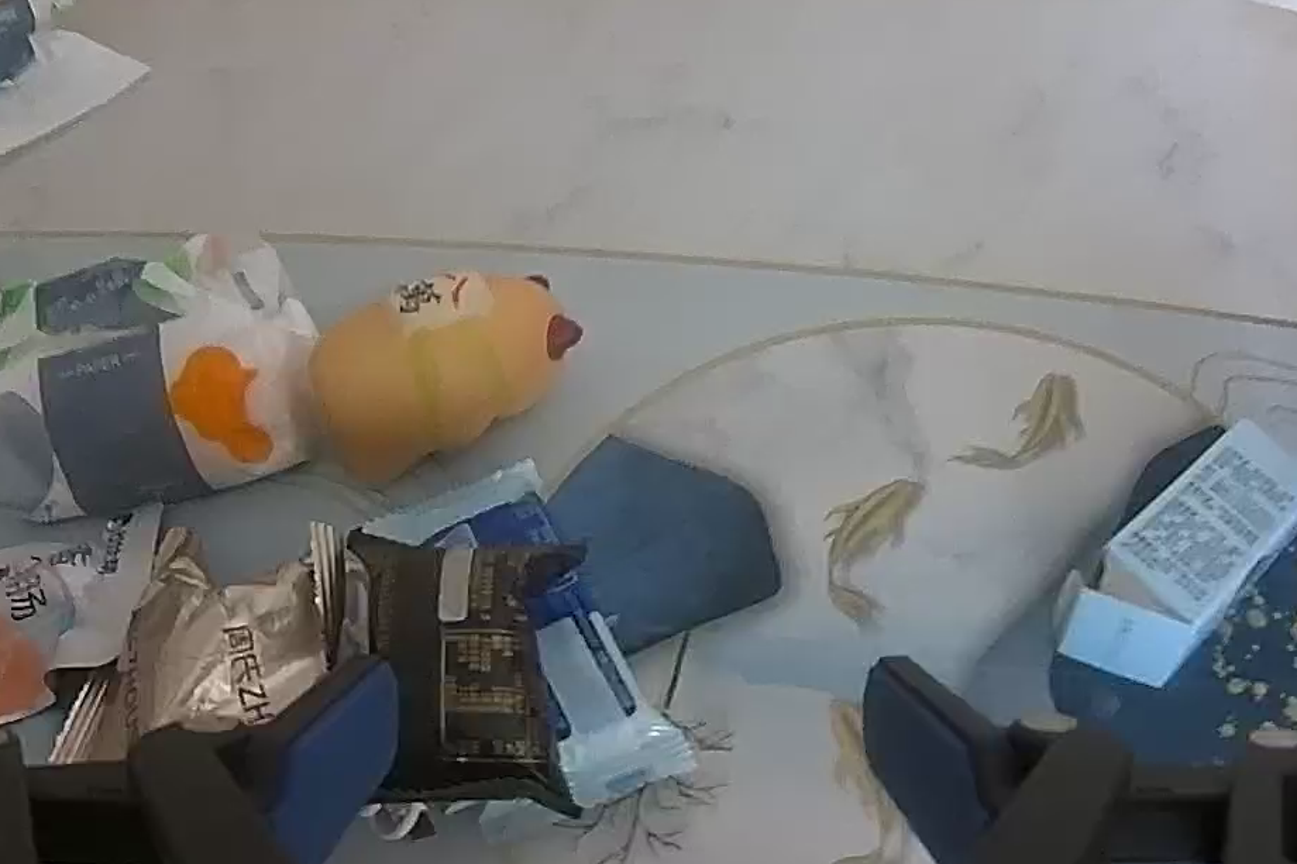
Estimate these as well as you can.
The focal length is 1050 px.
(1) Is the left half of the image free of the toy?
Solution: no
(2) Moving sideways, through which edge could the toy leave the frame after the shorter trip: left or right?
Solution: left
